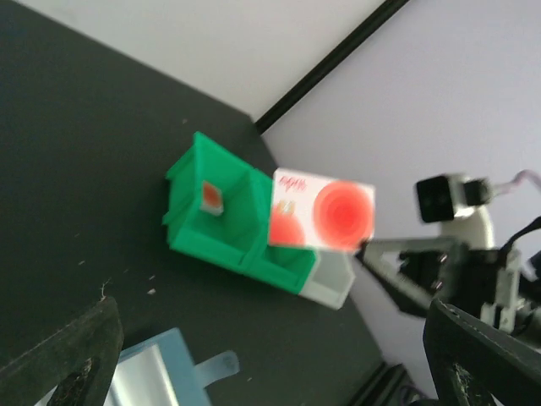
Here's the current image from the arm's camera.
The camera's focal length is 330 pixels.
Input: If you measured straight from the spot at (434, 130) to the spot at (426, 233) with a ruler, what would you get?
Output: 9.3 inches.
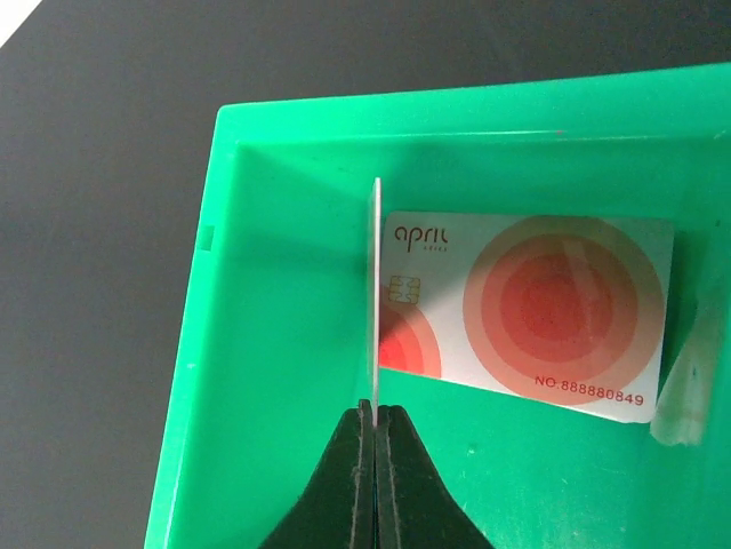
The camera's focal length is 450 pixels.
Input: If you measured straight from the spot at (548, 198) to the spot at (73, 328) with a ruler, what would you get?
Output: 11.9 inches.
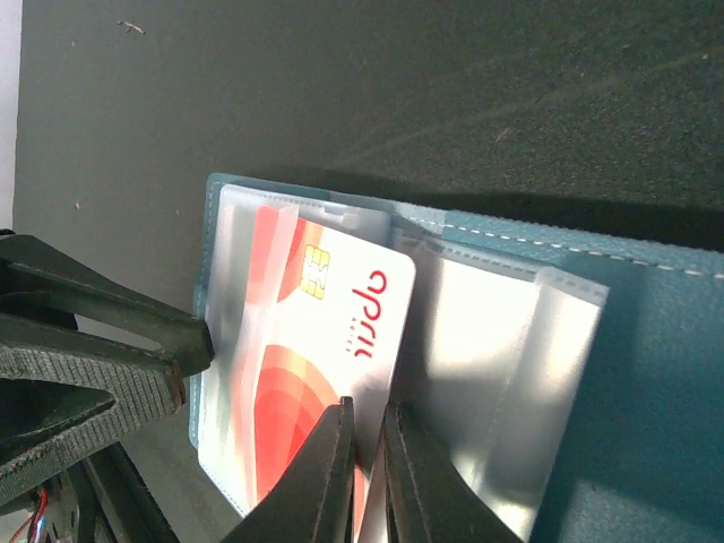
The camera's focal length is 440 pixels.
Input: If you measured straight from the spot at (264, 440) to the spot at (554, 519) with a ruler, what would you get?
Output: 2.9 inches.
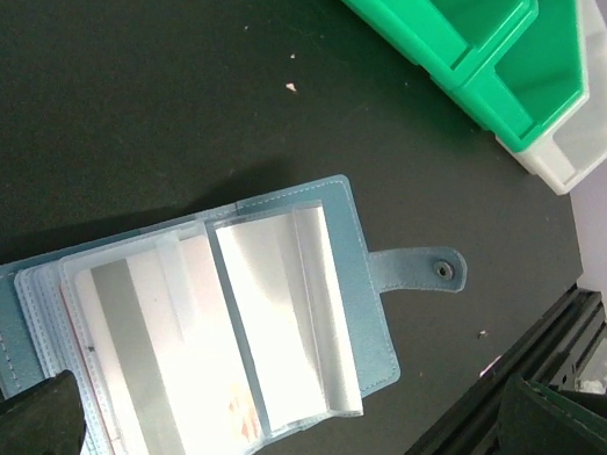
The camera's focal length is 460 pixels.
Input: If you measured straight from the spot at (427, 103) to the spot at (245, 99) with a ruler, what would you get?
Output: 7.2 inches.
